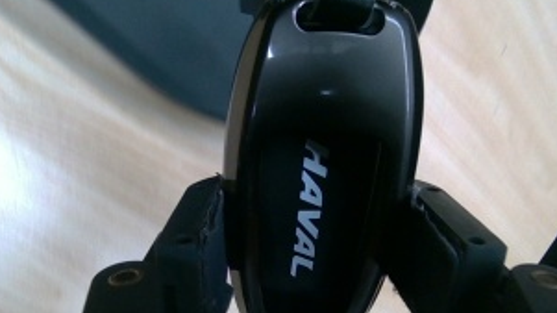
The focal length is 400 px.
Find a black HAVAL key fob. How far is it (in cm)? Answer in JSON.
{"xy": [324, 126], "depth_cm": 7.2}
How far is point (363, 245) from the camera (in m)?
0.084
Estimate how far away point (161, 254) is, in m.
0.064
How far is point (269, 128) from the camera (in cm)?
7.3
